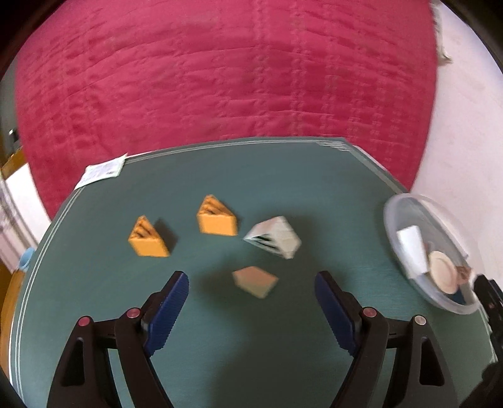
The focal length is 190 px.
Q1. The small tan wooden block at 252,279 and the red quilt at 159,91: which one is nearer to the camera?
A1. the small tan wooden block

Q2. Need the small tan wooden block at 252,279's length.
A2. around 4.0 cm

Q3. How far apart, point to point, are the small tan wooden block at 252,279 and the paper slip at 110,169?
A3. around 44.2 cm

Q4. how far away is the paper slip at 110,169 from the camera in this shot
A4. around 37.7 cm

